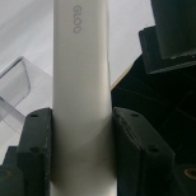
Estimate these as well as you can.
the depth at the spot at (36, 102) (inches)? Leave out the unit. 11.9
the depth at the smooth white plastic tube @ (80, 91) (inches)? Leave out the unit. 3.4
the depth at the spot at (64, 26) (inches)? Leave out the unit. 3.6
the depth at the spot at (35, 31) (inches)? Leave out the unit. 9.0
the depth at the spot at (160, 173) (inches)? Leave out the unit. 2.6
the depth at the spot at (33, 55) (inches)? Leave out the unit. 9.8
